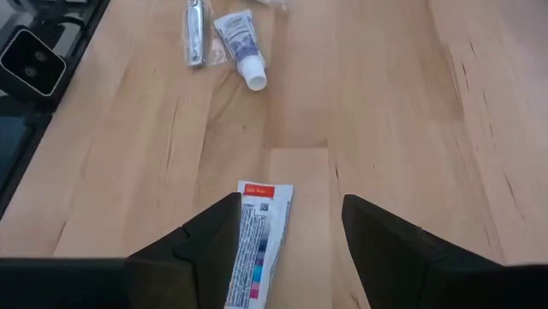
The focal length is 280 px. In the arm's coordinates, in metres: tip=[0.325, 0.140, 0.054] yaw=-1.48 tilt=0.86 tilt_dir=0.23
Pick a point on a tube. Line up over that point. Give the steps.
Tube: at (235, 28)
Going straight down, the gripper lands at: (307, 239)
Error right in the image ~ -0.051 m
Error up in the image ~ 0.177 m
Image right, in the arm's axes = (cos(yaw), sin(yaw)) = (cos(-1.48), sin(-1.48)) = (0.091, -0.996)
Image up, in the arm's axes = (-sin(yaw), cos(yaw)) = (0.996, 0.091)
Move = error right * image right + error up * image up = -0.051 * (0.091, -0.996) + 0.177 * (0.996, 0.091) = (0.172, 0.067) m
Target = tip + move = (0.325, 0.140) + (0.172, 0.067) = (0.497, 0.207) m
Length of the move = sqrt(0.172**2 + 0.067**2) = 0.185 m
Lined up already (within 0.02 m)? 0.185 >= 0.02, so no
